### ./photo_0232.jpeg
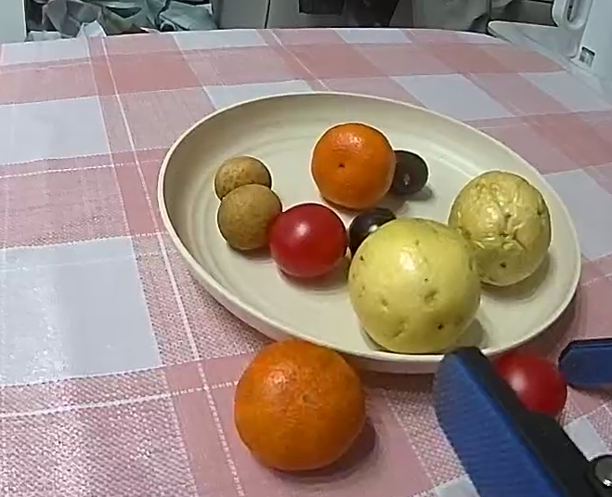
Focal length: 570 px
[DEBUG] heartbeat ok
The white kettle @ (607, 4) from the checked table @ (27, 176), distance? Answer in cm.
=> Roughly 88.4 cm
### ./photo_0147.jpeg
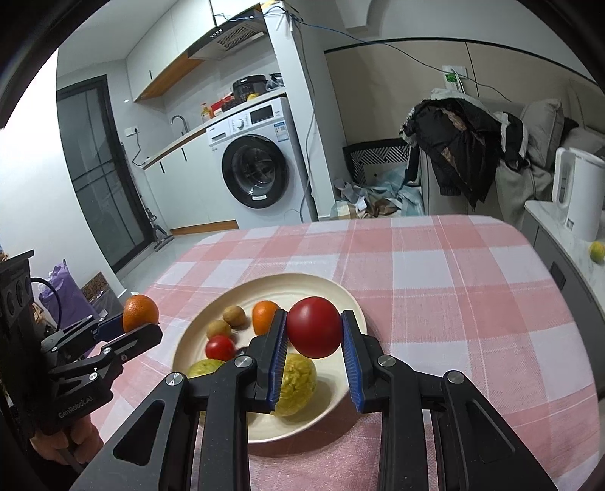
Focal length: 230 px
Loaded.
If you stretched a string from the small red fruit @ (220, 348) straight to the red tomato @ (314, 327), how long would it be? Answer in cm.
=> Roughly 13.8 cm
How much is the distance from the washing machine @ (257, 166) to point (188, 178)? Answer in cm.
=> Roughly 75.0 cm
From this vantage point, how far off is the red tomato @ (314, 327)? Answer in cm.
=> Roughly 10.5 cm
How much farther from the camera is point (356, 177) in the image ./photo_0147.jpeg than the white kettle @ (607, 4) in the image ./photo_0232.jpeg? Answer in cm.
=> 92.2 cm
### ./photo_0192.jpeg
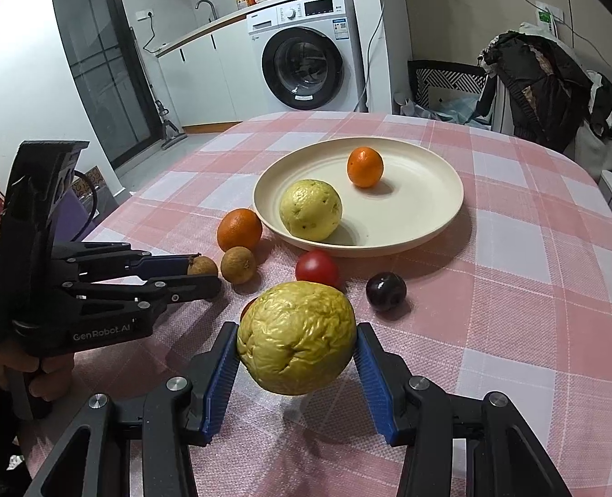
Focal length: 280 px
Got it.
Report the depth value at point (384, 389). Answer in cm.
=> Roughly 7.2 cm
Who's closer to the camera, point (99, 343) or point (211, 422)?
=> Point (211, 422)
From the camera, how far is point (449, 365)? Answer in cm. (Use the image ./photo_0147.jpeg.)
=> Roughly 15.5 cm
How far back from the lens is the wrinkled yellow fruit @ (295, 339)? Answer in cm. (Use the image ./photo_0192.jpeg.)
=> Roughly 9.2 cm
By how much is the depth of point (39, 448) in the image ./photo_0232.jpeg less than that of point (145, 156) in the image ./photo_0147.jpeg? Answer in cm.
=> 172.5 cm
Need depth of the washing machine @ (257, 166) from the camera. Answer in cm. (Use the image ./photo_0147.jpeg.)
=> Roughly 150.7 cm
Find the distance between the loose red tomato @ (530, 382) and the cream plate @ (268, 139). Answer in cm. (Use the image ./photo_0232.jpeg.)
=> Roughly 19.7 cm
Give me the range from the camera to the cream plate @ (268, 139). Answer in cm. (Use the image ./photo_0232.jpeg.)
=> Roughly 31.7 cm
